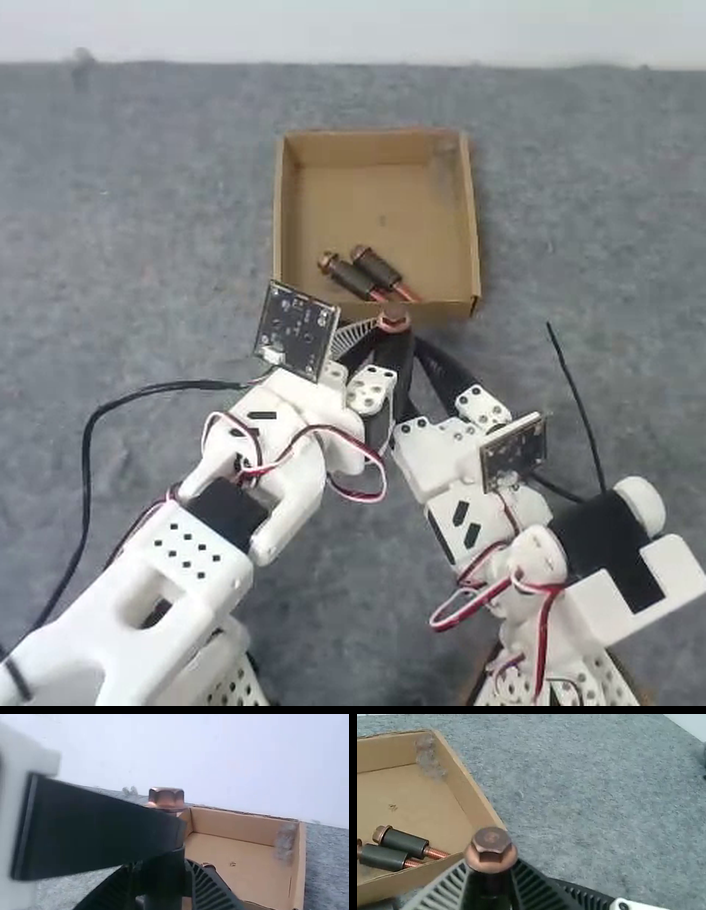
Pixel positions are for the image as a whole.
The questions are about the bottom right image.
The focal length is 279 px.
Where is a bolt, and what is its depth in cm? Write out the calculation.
Pixel: (492, 849)
Edge pixels: (490, 827), (490, 873)
Apparent size = 873 - 827 = 46 px
Physical size: about 1.8 cm
Depth = focal length * physical size / apparent size = 279 * 1.8 / 46 = 10.9 cm
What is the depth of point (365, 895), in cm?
19.0
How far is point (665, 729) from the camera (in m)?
0.53
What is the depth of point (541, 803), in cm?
32.2
